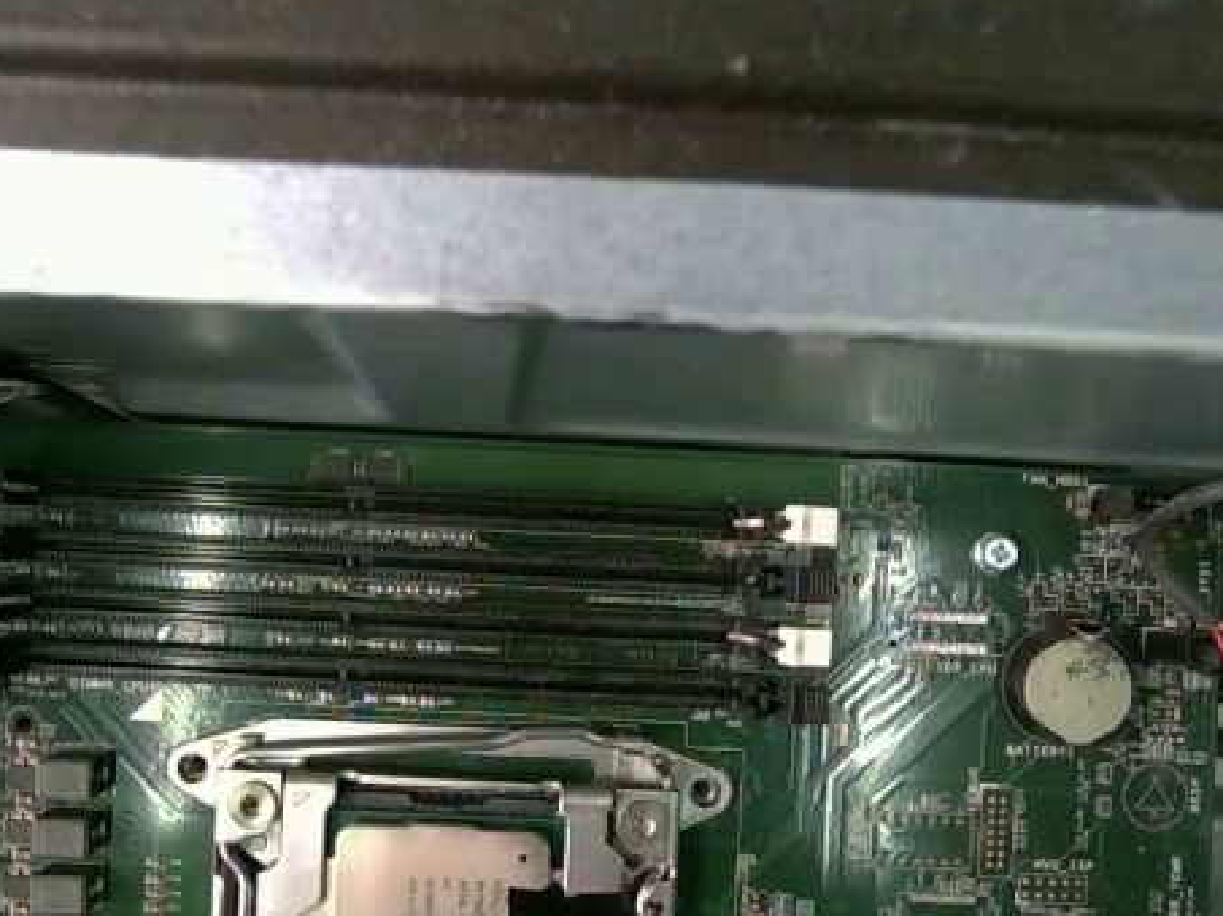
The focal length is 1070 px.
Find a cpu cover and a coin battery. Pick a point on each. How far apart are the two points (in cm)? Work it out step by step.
Cpu cover: pixel (268, 898), depth ≈ 19.0 cm
Coin battery: pixel (1070, 695), depth ≈ 19.2 cm
Gap across the image ≈ 14.9 cm
Depth gap = 19.2 - 19.0 = 0.2 cm
Straight-line distance = sqrt(gap across the image^2 + depth gap^2) = sqrt(14.9^2 + 0.2^2) = 14.9 cm
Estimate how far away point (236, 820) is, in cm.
18.9
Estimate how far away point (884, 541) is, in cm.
19.8
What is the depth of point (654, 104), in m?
0.048
